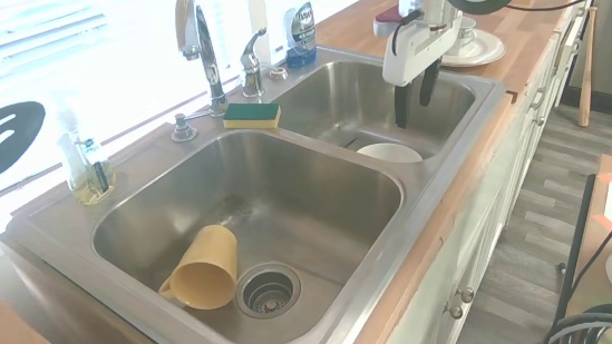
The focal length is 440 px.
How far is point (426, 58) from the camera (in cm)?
67.4
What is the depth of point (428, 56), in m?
0.678
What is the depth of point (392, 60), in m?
0.621
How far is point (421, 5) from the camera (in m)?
0.617
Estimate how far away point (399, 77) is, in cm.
62.5
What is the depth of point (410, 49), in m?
0.613
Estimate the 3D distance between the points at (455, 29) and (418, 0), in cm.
14.8
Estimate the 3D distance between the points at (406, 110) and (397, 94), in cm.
3.2
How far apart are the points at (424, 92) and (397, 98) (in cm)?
10.1
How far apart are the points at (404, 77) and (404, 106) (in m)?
0.083
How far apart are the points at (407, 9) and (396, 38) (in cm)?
6.5
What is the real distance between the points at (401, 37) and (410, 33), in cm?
1.3
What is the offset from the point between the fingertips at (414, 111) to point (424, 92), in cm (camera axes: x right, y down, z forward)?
2.1, -3.5, 1.8
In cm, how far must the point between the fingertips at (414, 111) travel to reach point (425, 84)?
5.4
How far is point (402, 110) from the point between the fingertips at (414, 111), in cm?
5.9
